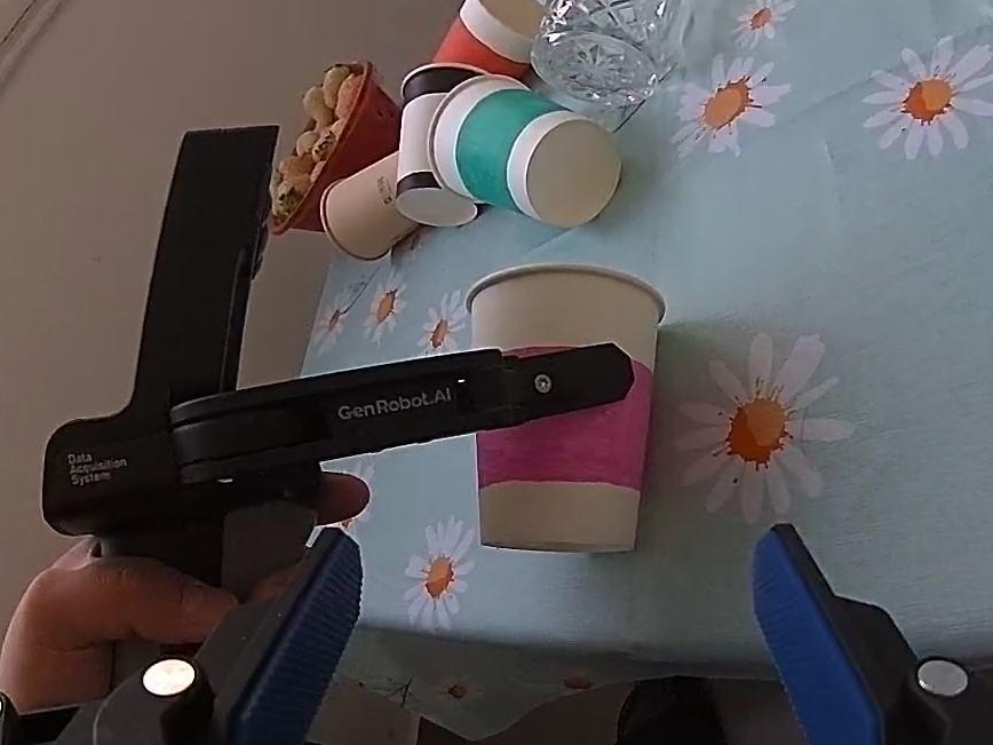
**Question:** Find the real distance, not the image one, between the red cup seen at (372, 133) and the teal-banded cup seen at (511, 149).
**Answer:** ~302mm.

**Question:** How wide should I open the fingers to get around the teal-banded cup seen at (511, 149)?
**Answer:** ~57mm.

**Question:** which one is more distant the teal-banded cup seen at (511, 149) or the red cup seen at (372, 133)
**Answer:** The red cup.

